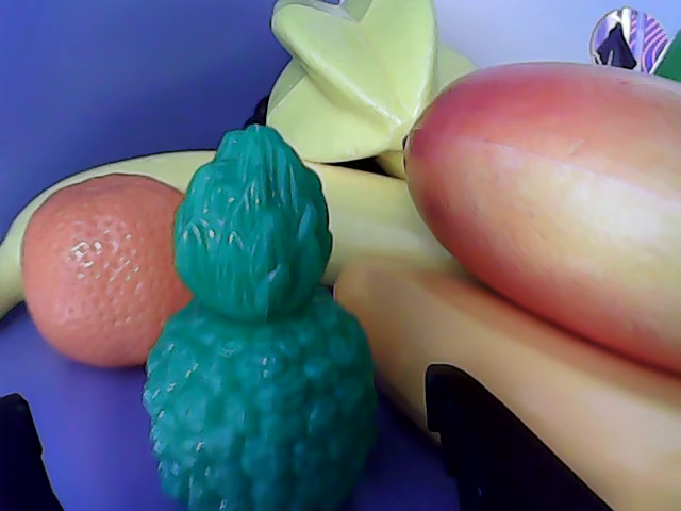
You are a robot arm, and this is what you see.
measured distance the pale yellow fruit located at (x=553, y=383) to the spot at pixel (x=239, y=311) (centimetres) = 5.4
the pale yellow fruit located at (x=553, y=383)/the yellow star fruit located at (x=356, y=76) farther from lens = yellow star fruit
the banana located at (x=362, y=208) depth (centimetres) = 18.4
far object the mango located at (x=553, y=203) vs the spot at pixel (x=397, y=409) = spot at pixel (x=397, y=409)
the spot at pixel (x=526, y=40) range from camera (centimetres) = 23.4
